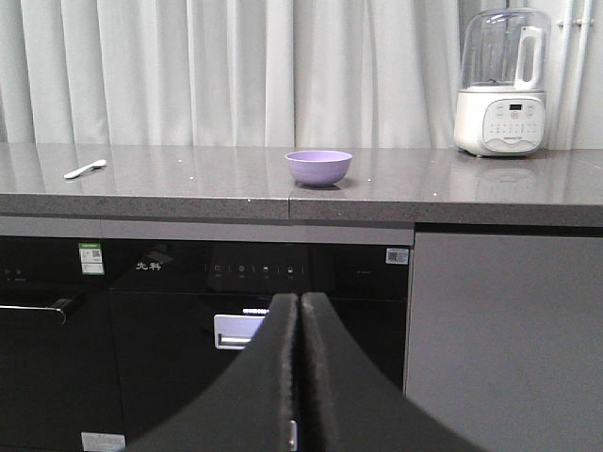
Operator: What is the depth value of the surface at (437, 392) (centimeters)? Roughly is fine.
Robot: 93
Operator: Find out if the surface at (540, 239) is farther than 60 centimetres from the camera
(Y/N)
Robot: Y
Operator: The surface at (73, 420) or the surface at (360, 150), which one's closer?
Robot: surface at (73, 420)
